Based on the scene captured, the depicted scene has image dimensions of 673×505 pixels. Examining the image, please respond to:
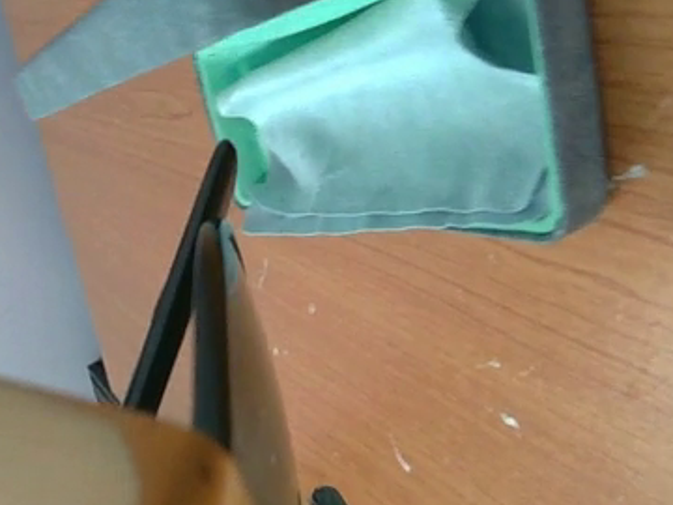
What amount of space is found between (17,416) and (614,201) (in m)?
0.140

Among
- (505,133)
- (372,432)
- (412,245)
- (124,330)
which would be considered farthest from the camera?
(124,330)

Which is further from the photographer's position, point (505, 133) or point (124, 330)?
point (124, 330)

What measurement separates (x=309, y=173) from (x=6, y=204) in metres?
0.527

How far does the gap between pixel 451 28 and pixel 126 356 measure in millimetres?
528

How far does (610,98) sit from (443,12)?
40 mm

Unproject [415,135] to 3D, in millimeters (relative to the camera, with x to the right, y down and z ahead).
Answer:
(20, -30, 194)

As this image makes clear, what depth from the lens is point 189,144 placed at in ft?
1.152

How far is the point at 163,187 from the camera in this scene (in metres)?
0.401

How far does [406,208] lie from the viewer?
20.0 centimetres

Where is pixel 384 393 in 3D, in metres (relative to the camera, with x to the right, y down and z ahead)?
(0.018, 0.053, 0.278)

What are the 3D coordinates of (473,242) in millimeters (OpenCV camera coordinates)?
(38, -3, 210)

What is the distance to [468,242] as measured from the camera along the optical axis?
211mm

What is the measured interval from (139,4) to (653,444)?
0.502ft

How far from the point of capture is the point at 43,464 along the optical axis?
61 mm

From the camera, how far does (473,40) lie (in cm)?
16.0

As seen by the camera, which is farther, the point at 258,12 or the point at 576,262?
the point at 576,262

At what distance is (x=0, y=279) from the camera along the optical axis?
0.689 metres

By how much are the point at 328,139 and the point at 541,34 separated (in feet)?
0.308

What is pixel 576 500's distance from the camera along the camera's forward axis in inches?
8.30

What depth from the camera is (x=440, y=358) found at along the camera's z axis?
24.1 cm

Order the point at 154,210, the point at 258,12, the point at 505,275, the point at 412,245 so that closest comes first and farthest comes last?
the point at 258,12 → the point at 505,275 → the point at 412,245 → the point at 154,210

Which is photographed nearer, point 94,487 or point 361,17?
point 94,487
